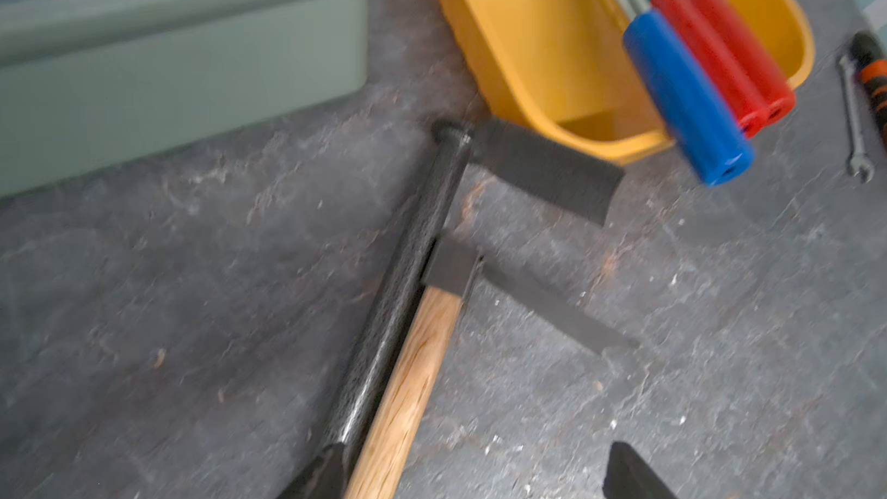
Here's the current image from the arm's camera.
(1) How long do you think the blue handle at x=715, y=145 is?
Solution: 114 mm
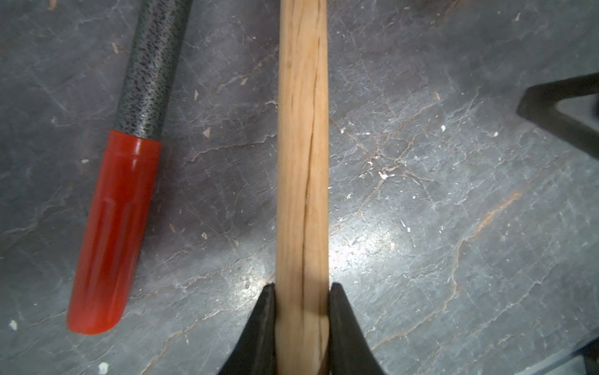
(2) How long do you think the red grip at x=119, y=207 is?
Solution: 110 mm
